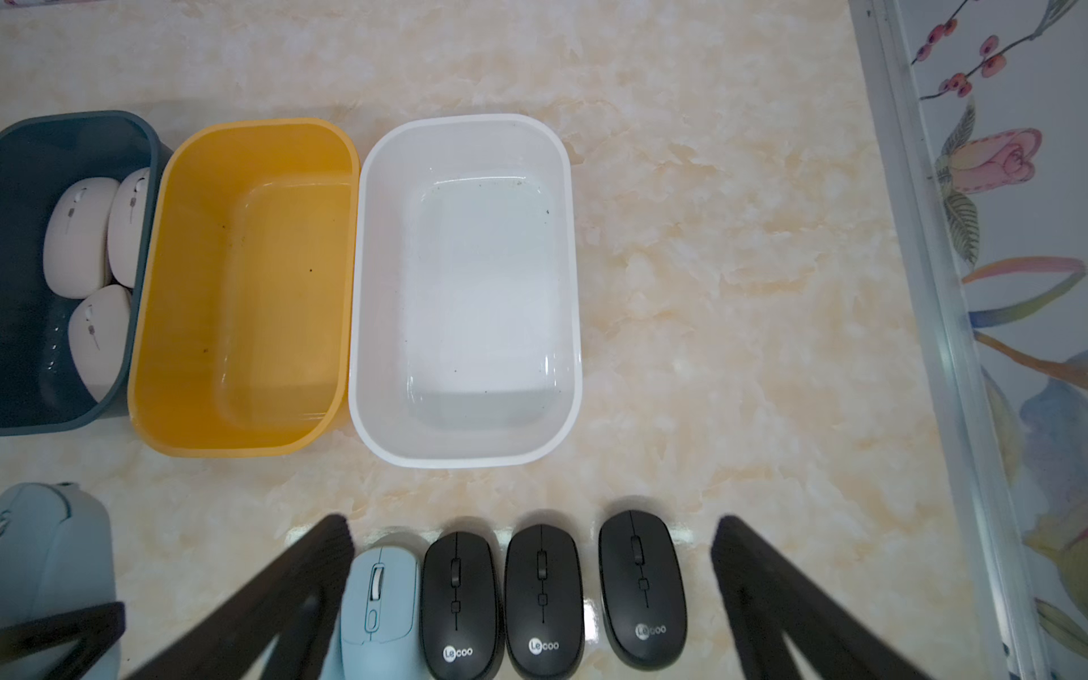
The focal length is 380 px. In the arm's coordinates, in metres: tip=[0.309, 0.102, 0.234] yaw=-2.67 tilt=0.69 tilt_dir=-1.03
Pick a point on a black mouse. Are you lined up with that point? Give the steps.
Black mouse: at (640, 568)
Spot straight below the gripper: (548, 458)
Offset right in the image ≈ 0.066 m
Offset up in the image ≈ -0.067 m
Image right, in the arm's axes = (cos(yaw), sin(yaw)) = (cos(-2.67), sin(-2.67)) = (-0.891, -0.454)
Image up, in the arm's axes = (-sin(yaw), cos(yaw)) = (0.454, -0.891)
Move = offset right * image right + offset up * image up = 0.066 * (-0.891, -0.454) + (-0.067) * (0.454, -0.891) = (-0.089, 0.030) m
Goal = tip + move = (0.309, 0.102) + (-0.089, 0.030) = (0.220, 0.132) m
Length of the move = sqrt((-0.089)^2 + 0.030^2) = 0.094 m
Lined up (within 0.02 m)? 0.094 >= 0.02, so no
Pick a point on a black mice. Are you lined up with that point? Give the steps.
Black mice: at (459, 589)
Spot straight below the gripper: (548, 458)
Offset right in the image ≈ -0.064 m
Offset up in the image ≈ -0.084 m
Image right, in the arm's axes = (cos(yaw), sin(yaw)) = (cos(-2.67), sin(-2.67)) = (-0.891, -0.454)
Image up, in the arm's axes = (-sin(yaw), cos(yaw)) = (0.454, -0.891)
Move = offset right * image right + offset up * image up = -0.064 * (-0.891, -0.454) + (-0.084) * (0.454, -0.891) = (0.019, 0.104) m
Goal = tip + move = (0.309, 0.102) + (0.019, 0.104) = (0.328, 0.206) m
Length of the move = sqrt(0.019^2 + 0.104^2) = 0.106 m
Lined up (within 0.02 m)? 0.106 >= 0.02, so no
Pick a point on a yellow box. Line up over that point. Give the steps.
Yellow box: at (243, 329)
Spot straight below the gripper: (548, 458)
Offset right in the image ≈ -0.276 m
Offset up in the image ≈ 0.100 m
Image right, in the arm's axes = (cos(yaw), sin(yaw)) = (cos(-2.67), sin(-2.67)) = (-0.891, -0.454)
Image up, in the arm's axes = (-sin(yaw), cos(yaw)) = (0.454, -0.891)
Move = offset right * image right + offset up * image up = -0.276 * (-0.891, -0.454) + 0.100 * (0.454, -0.891) = (0.291, 0.036) m
Goal = tip + move = (0.309, 0.102) + (0.291, 0.036) = (0.600, 0.138) m
Length of the move = sqrt(0.291^2 + 0.036^2) = 0.293 m
Lined up before moving (within 0.02 m)? 0.293 >= 0.02, so no
